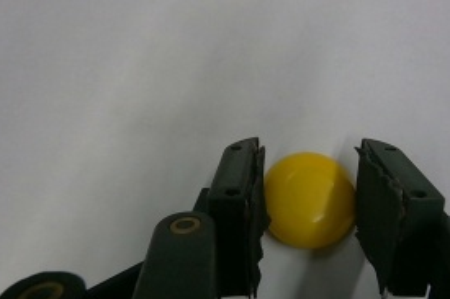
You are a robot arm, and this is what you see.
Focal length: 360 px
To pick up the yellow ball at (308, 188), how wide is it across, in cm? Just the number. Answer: 2.3
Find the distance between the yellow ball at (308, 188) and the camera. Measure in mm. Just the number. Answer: 91
